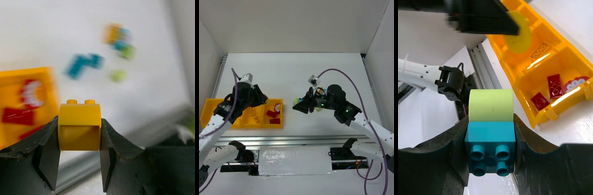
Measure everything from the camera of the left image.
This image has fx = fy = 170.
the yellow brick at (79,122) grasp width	3.2 centimetres
